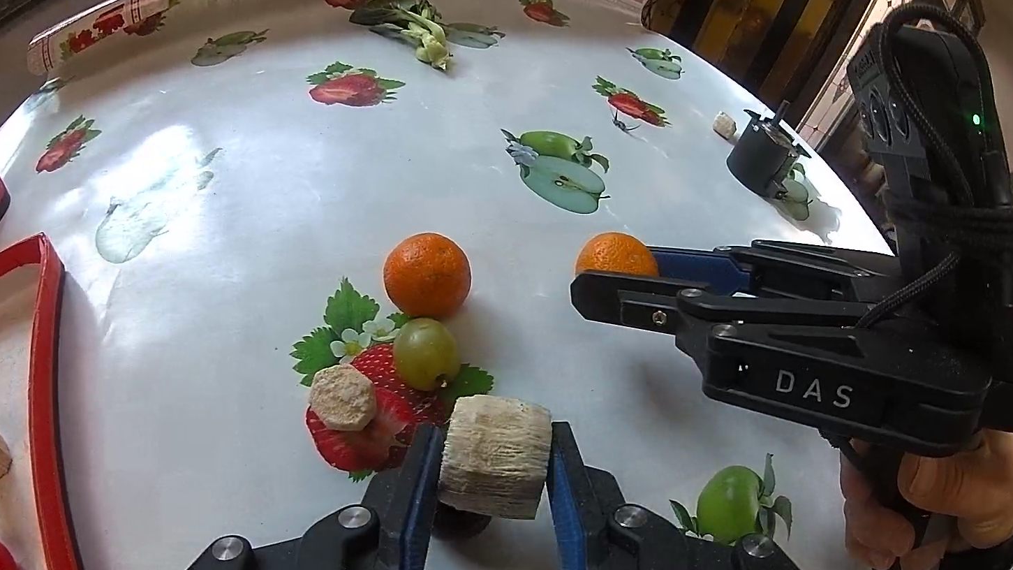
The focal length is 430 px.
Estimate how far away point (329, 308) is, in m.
0.18
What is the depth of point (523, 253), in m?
0.22
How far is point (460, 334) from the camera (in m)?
0.19
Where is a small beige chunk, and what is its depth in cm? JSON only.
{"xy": [343, 399], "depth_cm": 14.1}
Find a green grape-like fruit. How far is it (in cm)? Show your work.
Position in the image: (427, 355)
Endpoints: (405, 323), (443, 383)
Span in the image = sqrt((443 - 405)^2 + (383 - 323)^2) = 71 px
Actual span ≈ 2.6 cm
Distance = focal length * actual span / span in the image = 430 * 2.6 / 71 = 15.7 cm
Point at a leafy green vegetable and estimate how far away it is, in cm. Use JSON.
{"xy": [417, 31], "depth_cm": 33.3}
